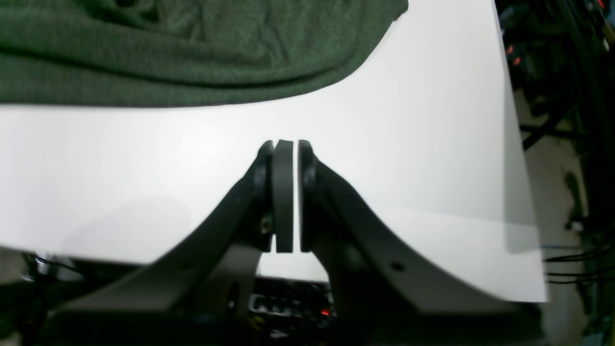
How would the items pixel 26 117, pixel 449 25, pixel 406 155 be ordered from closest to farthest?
1. pixel 26 117
2. pixel 406 155
3. pixel 449 25

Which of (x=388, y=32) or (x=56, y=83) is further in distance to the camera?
(x=388, y=32)

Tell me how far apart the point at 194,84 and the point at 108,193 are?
8.3cm

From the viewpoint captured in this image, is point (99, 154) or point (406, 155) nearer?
point (99, 154)

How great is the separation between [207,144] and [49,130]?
3.04 inches

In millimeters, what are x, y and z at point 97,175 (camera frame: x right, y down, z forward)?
(-110, 1, 138)

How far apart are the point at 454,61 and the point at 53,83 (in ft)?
1.333

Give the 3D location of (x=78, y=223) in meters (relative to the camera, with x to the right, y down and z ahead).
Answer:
(-0.114, 0.025, 0.130)

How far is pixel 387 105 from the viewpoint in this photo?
26.3 centimetres

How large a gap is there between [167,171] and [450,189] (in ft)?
0.882

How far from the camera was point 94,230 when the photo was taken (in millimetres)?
133

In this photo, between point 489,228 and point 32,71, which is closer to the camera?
point 32,71

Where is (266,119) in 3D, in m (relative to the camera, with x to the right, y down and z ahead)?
(-0.029, -0.040, 0.194)

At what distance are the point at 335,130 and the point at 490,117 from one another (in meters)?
0.265

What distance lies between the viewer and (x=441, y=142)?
296 mm

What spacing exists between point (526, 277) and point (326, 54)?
0.333 meters

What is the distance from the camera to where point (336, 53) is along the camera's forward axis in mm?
235

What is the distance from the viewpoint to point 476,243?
0.915ft

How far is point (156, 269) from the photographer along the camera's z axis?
5.6 centimetres

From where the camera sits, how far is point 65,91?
0.140 metres

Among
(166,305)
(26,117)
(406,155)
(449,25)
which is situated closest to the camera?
(166,305)

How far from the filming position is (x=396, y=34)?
297 mm

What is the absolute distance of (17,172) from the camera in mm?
123
